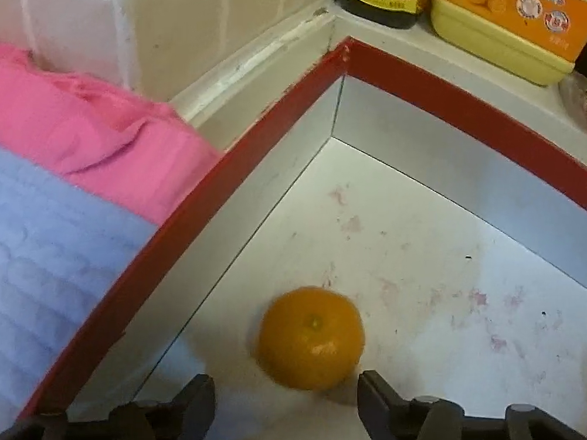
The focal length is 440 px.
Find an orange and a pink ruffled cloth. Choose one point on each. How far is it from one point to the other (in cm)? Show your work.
Orange: pixel (312, 337), depth: about 15.2 cm
Pink ruffled cloth: pixel (119, 146), depth: about 18.0 cm
Offset in the image plane: about 11.5 cm
Depth offset = 18.0 - 15.2 = 2.8 cm
Distance = sqrt(offset in the image plane^2 + depth offset^2) = sqrt(11.5^2 + 2.8^2) = 11.8 cm
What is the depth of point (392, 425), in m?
0.104
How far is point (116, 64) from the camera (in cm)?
17.8
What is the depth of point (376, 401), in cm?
11.6
